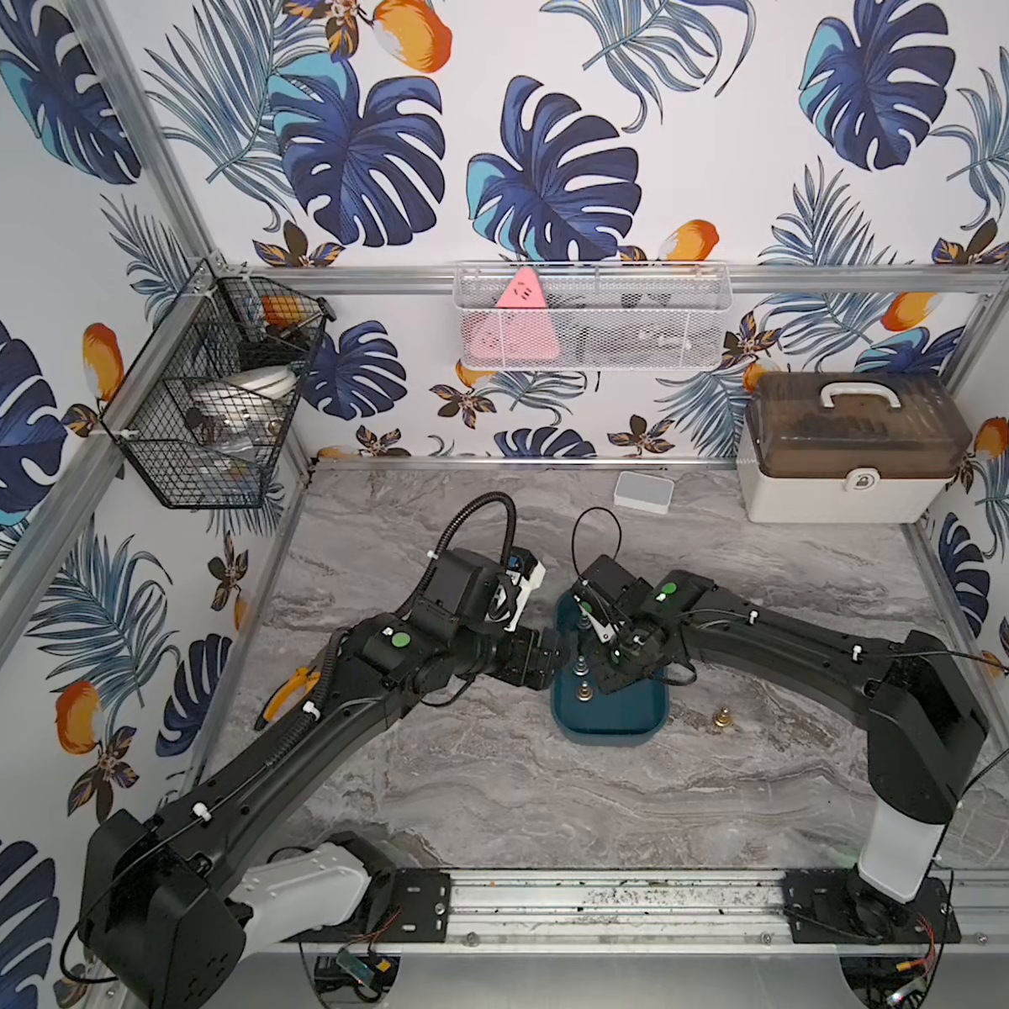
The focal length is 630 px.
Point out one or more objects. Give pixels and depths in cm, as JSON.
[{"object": "white box with brown lid", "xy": [803, 461], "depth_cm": 104.3}, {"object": "aluminium base rail", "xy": [532, 907], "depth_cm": 77.4}, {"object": "small white square box", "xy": [647, 492], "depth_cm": 117.4}]
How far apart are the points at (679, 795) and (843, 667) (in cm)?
43.1
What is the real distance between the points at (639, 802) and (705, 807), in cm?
8.9
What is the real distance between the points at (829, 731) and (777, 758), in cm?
9.3
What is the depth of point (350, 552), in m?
1.110
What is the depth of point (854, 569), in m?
1.088
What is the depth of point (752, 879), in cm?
79.2
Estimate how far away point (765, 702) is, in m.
0.935
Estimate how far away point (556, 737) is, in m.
0.898
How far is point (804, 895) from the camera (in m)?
0.766
